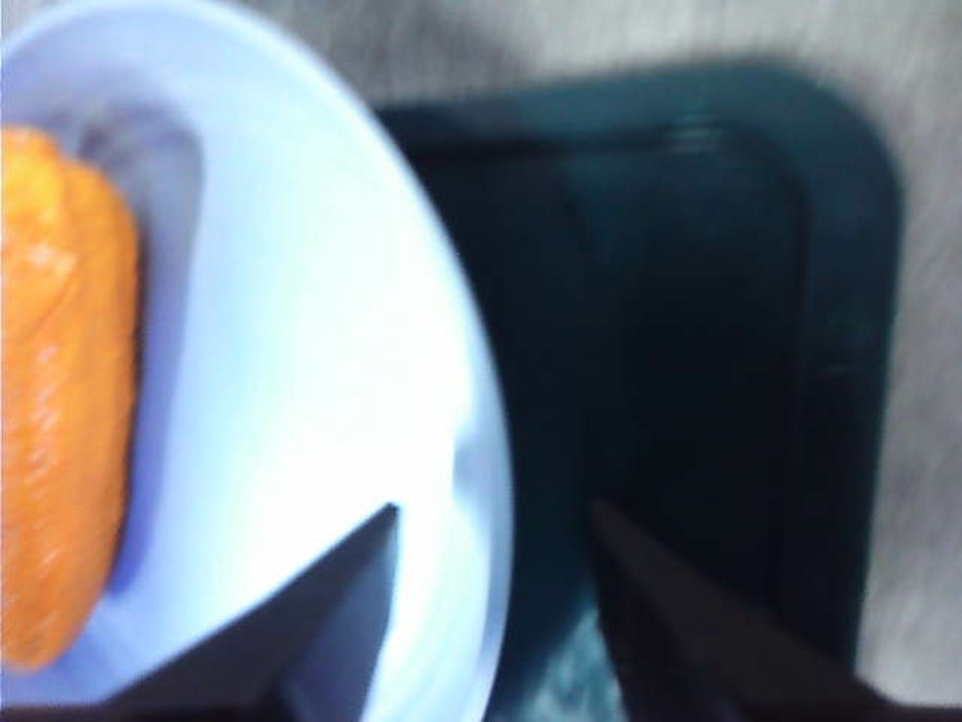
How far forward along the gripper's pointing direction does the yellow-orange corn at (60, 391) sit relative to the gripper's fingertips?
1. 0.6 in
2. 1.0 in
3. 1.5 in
3. 1.5 in
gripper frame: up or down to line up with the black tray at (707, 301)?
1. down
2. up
2. up
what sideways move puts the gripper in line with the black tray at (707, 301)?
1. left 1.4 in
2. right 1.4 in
2. right 1.4 in
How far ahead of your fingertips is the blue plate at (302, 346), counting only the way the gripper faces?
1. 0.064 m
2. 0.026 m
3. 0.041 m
3. 0.041 m
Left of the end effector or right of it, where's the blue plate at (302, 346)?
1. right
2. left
2. left
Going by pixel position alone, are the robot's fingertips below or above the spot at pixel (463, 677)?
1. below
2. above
2. above
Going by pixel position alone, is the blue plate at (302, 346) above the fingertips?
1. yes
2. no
1. yes
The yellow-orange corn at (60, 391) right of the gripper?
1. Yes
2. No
2. No
